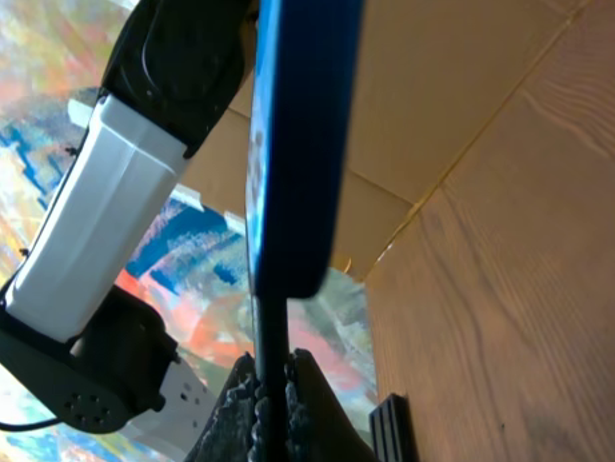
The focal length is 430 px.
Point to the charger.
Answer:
(272,338)

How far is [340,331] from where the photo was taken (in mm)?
1022

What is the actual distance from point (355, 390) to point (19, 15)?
1.078m

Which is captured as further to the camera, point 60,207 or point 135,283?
point 135,283

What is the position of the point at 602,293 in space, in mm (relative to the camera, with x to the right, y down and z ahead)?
(272, 58, 430)

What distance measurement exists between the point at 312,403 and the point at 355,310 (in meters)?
0.957

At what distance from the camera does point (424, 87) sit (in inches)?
29.94

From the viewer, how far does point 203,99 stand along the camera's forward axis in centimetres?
20.6

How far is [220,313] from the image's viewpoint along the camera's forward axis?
1.027m

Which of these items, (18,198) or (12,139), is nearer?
(12,139)

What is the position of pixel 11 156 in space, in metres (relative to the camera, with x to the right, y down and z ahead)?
(-0.644, -0.161, 0.875)

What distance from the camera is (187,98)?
0.205 metres

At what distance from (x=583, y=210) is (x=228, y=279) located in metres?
0.697

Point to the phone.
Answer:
[299,136]

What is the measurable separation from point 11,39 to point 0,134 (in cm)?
20.0

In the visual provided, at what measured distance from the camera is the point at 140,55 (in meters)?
0.197

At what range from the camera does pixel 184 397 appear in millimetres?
357

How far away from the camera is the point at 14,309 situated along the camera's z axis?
26.5 cm

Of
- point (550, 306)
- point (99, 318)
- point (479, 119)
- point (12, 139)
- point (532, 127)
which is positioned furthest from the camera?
point (12, 139)
